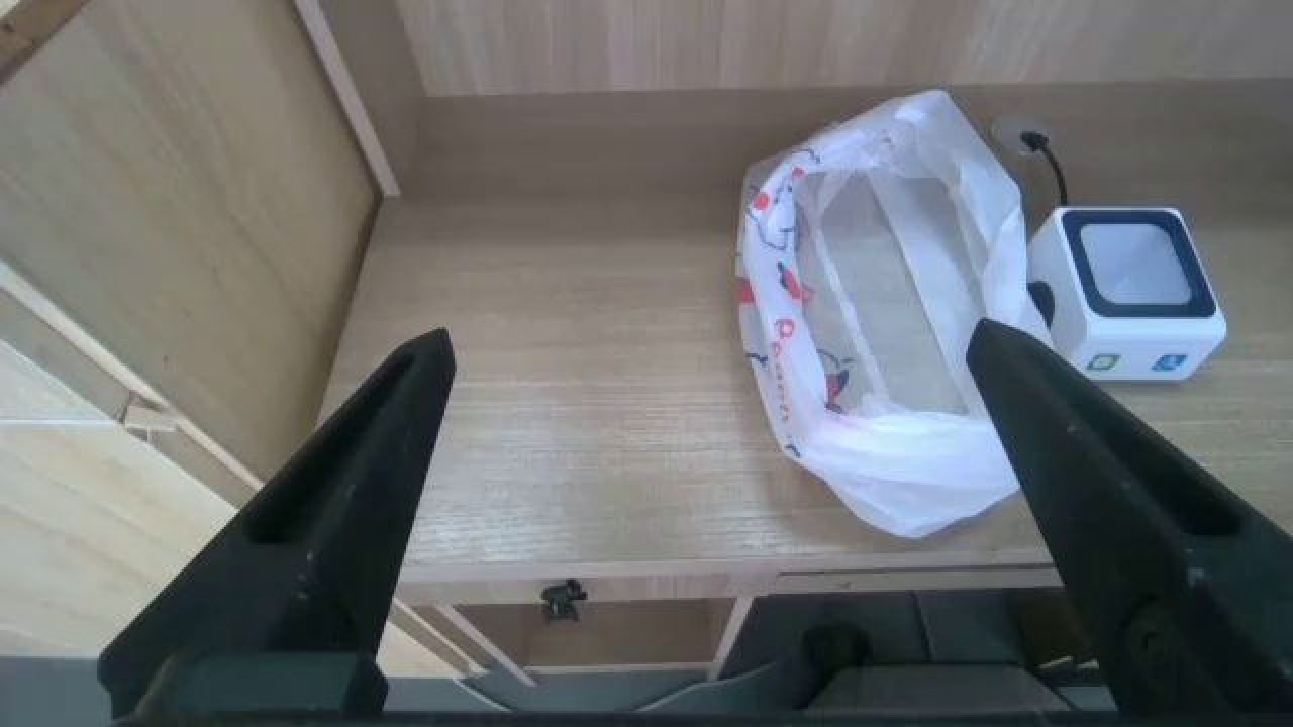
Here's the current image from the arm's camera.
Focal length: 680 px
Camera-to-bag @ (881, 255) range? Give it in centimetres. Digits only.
54.3

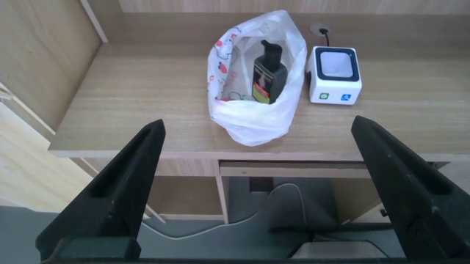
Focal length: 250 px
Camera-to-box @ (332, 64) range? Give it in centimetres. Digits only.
51.0

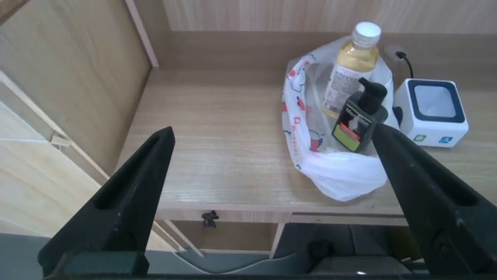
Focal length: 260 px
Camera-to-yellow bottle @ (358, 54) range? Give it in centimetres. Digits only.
40.5

